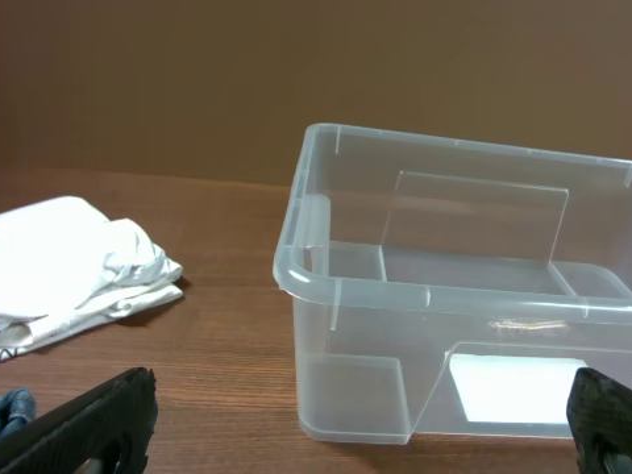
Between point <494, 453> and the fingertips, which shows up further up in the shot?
The fingertips.
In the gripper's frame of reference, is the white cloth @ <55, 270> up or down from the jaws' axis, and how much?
3.8 inches down.
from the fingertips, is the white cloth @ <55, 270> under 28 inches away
Yep.
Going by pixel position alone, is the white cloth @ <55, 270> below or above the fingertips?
Above.
